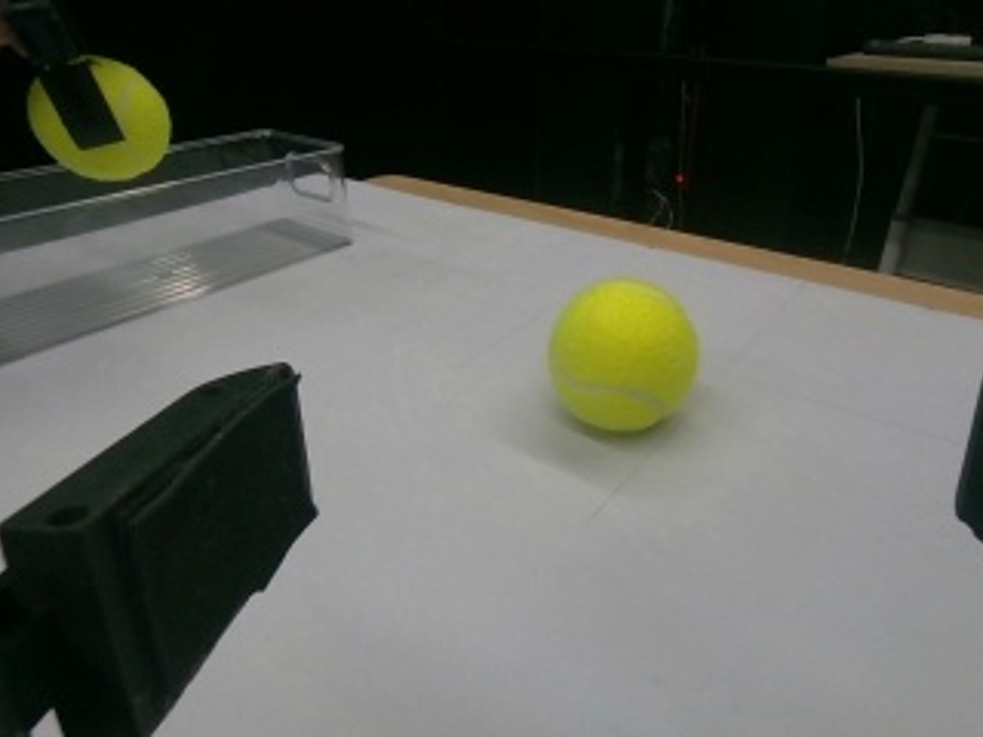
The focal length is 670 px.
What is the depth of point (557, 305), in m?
0.419
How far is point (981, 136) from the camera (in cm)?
145.5
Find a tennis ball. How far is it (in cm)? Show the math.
Position in the image: (625, 342)
Edges: (622, 280), (622, 431)
Span in the image = 431 - 280 = 151 px
Real span ≈ 6.3 cm
Distance from the camera = focal length * real span / span in the image = 670 * 6.3 / 151 = 28.0 cm
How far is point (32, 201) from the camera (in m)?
0.427
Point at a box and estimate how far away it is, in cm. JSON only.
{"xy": [62, 253], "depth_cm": 35.4}
